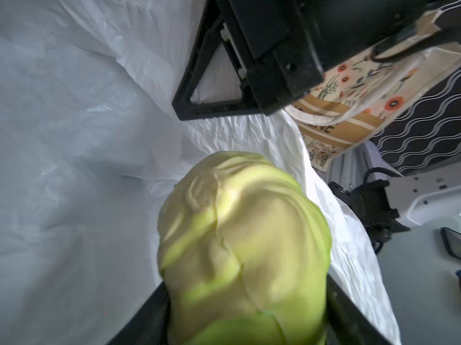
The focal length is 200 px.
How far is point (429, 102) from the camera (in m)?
0.46
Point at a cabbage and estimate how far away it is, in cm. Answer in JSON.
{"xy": [241, 252], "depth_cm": 6.3}
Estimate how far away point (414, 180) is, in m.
0.29
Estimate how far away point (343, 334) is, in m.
0.06
